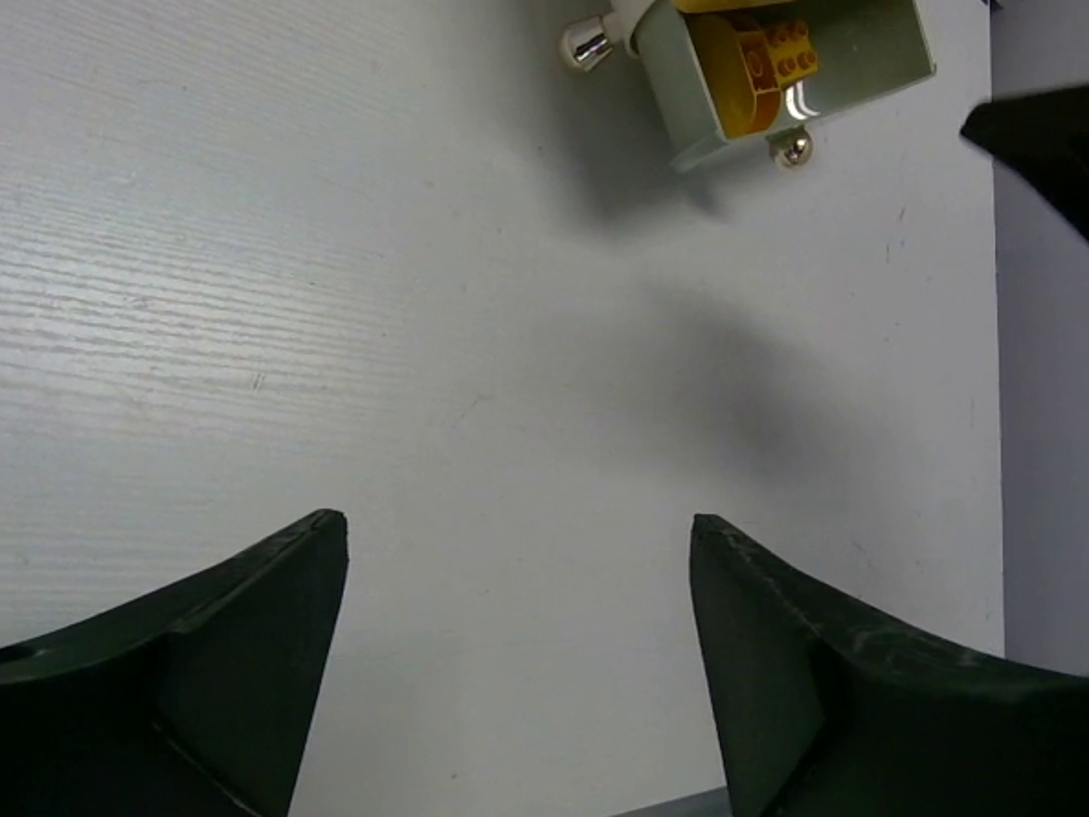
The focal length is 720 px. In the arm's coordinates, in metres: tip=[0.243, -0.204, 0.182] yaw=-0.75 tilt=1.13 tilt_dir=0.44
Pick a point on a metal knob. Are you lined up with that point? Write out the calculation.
Metal knob: pixel (584, 44)
Where the gripper would land if it went straight down: (266, 529)
Gap right in the image: about 0.136 m
Gap up in the image: about 0.244 m
Image right, in the arm's axes = (cos(yaw), sin(yaw)) = (cos(-0.75), sin(-0.75)) = (0.732, -0.682)
Image up, in the arm's axes = (-sin(yaw), cos(yaw)) = (0.682, 0.732)
Move = gap right * image right + gap up * image up = 0.136 * (0.732, -0.682) + 0.244 * (0.682, 0.732) = (0.266, 0.086) m
Target = tip + move = (0.243, -0.204) + (0.266, 0.086) = (0.509, -0.118) m
Distance to move = sqrt(0.266^2 + 0.086^2) = 0.280 m
Lined up (within 0.02 m)? 0.280 >= 0.02, so no
